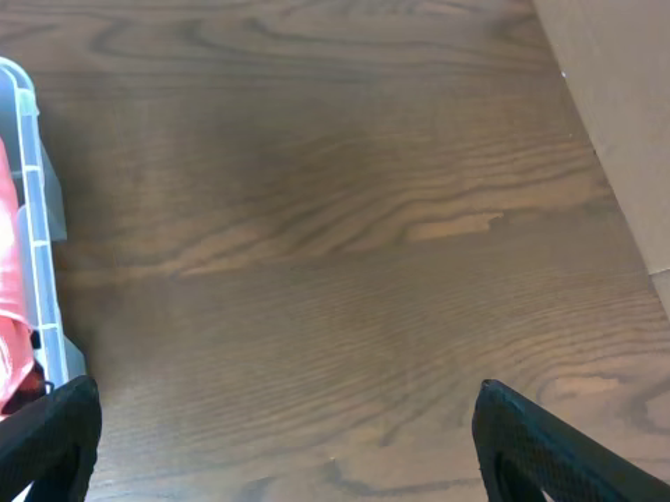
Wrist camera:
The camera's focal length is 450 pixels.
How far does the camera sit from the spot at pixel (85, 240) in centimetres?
38.4 cm
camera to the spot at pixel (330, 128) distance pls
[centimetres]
48.9 cm
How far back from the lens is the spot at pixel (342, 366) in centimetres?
41.4 cm
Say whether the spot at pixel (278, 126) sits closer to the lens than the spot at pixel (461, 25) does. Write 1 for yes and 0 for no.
1
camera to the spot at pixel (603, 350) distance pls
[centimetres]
49.4 cm
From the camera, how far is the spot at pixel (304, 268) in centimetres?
43.3 cm
